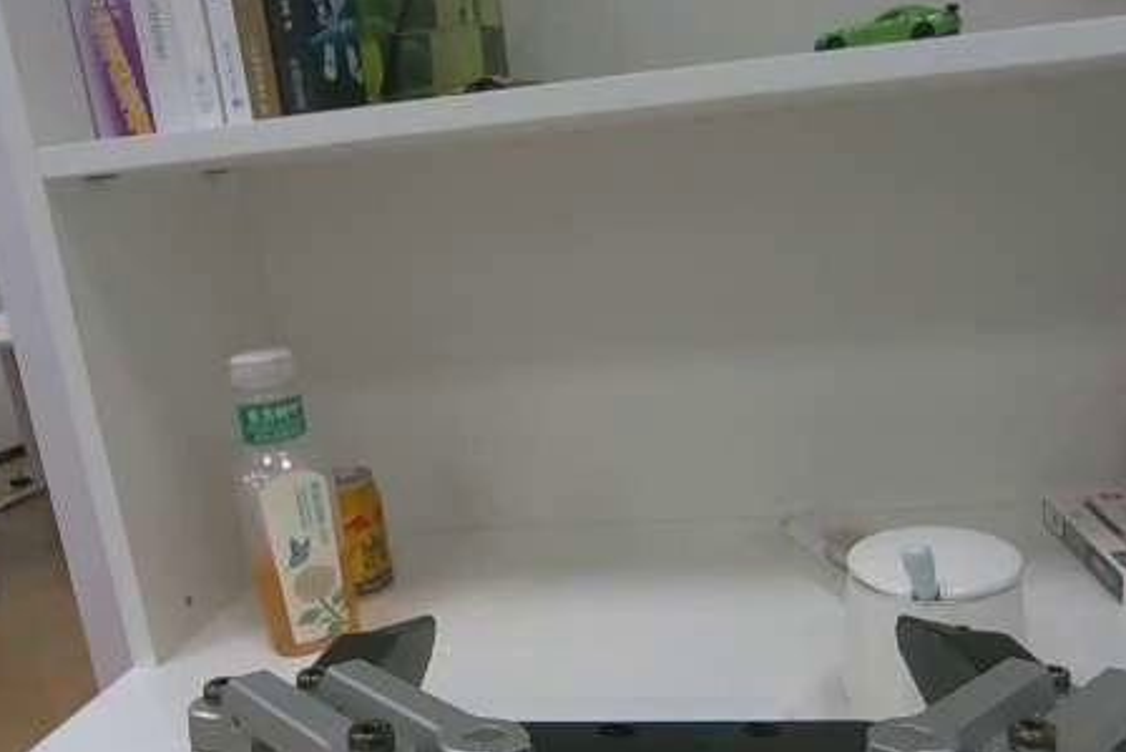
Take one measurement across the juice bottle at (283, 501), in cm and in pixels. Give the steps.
Real size ≈ 5.7 cm
Edges: (243, 508), (333, 493)
Size in pixels = sqrt((333 - 243)^2 + (508 - 493)^2) = 91 px
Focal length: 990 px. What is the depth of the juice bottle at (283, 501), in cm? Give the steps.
Depth = focal length * real size / size in pixels = 990 * 5.7 / 91 = 62.0 cm
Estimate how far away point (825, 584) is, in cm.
69.0
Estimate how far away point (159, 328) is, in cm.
69.9
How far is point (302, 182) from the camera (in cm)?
81.5
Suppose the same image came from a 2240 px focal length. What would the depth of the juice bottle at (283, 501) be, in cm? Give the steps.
Depth = focal length * real size / size in pixels = 2240 * 5.7 / 91 = 140.3 cm
